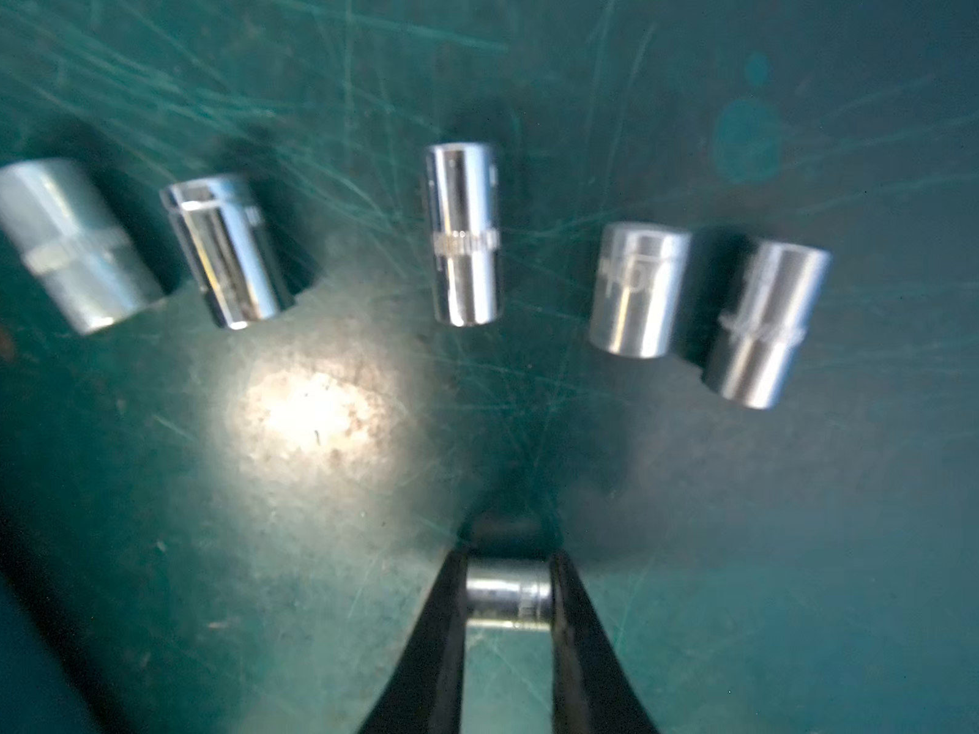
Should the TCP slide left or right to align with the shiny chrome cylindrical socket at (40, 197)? Left.
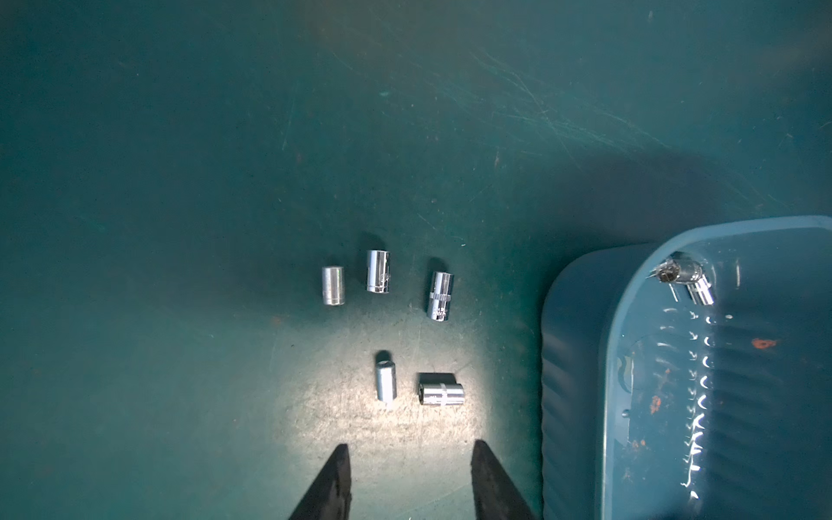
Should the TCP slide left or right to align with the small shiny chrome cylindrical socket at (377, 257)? Left.
